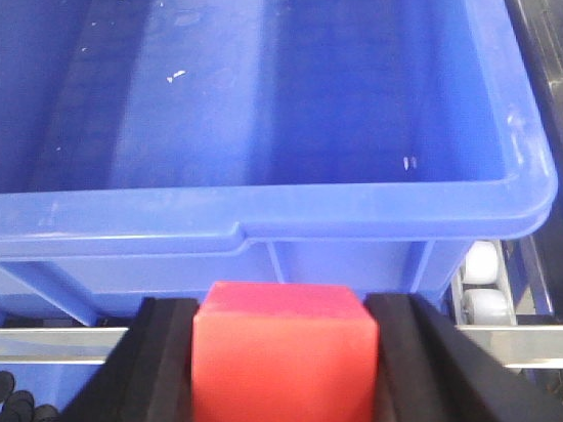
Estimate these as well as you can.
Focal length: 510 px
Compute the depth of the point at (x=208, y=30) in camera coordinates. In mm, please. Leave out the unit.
498

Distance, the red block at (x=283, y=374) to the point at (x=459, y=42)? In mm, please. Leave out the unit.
210

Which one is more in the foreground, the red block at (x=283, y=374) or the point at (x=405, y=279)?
red block at (x=283, y=374)

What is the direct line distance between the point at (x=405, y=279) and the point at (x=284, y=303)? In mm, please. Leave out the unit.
180

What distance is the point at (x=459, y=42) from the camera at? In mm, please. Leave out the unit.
249

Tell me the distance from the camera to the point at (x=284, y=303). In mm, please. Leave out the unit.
100

